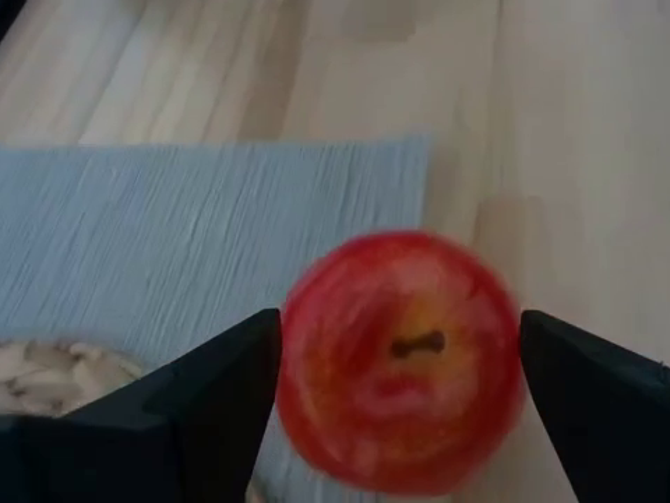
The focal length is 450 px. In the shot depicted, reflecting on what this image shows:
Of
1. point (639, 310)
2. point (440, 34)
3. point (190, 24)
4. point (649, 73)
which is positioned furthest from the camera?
point (190, 24)

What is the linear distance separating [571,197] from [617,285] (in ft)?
0.14

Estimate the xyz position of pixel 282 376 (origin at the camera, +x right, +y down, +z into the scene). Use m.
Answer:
(-0.014, 0.034, 0.123)

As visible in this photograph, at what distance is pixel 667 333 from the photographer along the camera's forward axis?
0.527 ft

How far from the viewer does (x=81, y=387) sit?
0.689 feet

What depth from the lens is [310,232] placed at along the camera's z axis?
22.4cm

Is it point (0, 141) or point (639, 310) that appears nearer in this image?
point (639, 310)

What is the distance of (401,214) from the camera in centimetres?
21.4

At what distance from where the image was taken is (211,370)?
0.240ft

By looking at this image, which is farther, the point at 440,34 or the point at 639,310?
the point at 440,34

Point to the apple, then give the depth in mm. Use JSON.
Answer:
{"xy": [401, 366], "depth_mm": 117}

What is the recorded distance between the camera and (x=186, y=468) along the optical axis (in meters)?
0.06

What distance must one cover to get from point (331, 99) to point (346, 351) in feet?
0.58

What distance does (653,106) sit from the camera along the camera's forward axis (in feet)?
0.65

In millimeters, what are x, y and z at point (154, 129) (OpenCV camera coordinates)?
(-112, -76, 290)

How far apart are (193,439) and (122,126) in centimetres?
28.4

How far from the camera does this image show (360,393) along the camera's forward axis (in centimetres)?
11.7

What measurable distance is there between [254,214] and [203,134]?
2.82 inches
